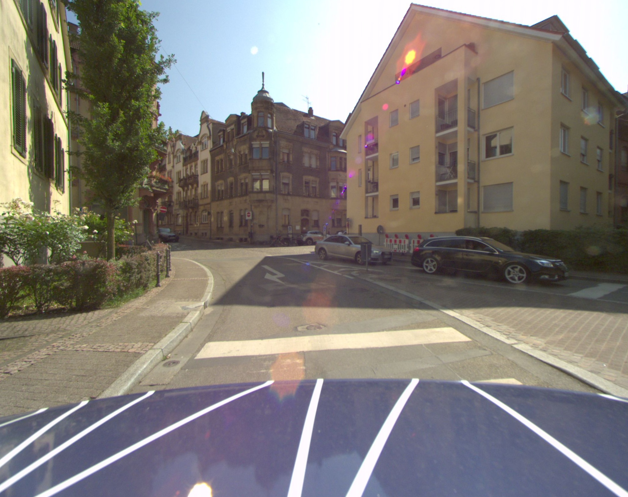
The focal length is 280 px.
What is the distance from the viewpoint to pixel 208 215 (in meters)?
40.9

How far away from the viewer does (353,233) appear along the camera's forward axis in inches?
939

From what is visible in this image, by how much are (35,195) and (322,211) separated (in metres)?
27.5

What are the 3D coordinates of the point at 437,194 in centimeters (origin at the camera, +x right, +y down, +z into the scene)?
(704, -308, 1579)

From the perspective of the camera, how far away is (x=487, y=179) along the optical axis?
14599 millimetres

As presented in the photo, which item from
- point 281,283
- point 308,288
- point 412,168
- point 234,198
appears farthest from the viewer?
point 234,198

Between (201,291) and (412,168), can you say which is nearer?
(201,291)

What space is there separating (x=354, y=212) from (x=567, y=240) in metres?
14.6

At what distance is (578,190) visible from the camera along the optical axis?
1444 cm

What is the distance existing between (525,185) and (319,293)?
1218cm

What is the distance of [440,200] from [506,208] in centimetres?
334

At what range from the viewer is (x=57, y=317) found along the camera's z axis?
5.07m

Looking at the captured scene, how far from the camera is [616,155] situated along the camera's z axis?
18734 mm

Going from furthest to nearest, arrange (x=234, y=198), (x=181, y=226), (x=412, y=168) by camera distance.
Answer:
(x=181, y=226)
(x=234, y=198)
(x=412, y=168)

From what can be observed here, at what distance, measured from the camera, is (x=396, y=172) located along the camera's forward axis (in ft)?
59.2

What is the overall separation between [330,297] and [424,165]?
1247 cm

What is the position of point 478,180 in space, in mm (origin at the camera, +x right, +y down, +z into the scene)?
(8965, -3738, 15015)

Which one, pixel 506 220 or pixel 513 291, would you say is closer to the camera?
pixel 513 291

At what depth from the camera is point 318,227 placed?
1324 inches

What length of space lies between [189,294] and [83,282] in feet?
8.17

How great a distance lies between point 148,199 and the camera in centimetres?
2432

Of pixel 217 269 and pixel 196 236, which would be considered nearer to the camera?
pixel 217 269

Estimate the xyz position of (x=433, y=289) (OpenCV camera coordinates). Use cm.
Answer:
(329, 112, 770)
